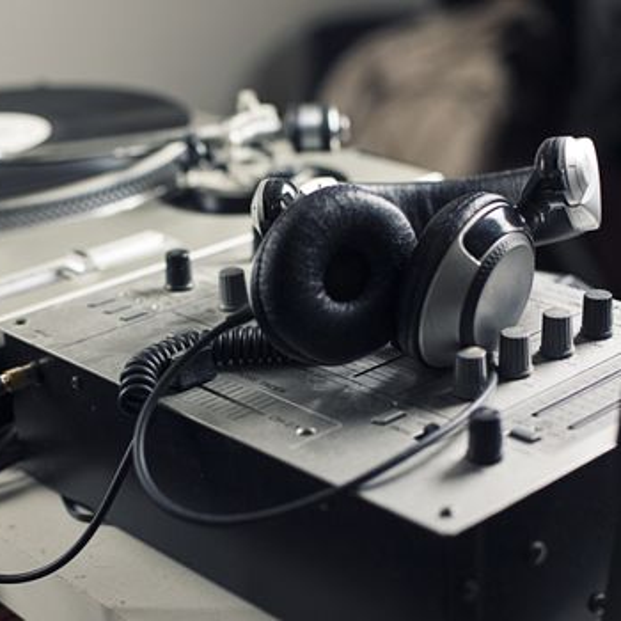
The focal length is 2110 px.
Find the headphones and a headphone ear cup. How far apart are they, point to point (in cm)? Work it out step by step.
Headphones: at (414, 254), depth: about 97.4 cm
Headphone ear cup: at (332, 275), depth: about 97.8 cm
Difference in the image plane: about 3.9 cm
Depth difference = 97.8 - 97.4 = 0.4 cm
Distance = sqrt(difference in the image plane^2 + depth difference^2) = sqrt(3.9^2 + 0.4^2) = 3.9 cm
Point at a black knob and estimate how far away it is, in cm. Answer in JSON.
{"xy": [485, 437], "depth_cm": 90.9}
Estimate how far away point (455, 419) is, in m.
0.942
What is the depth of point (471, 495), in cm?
89.2
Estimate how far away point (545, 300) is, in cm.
105.9
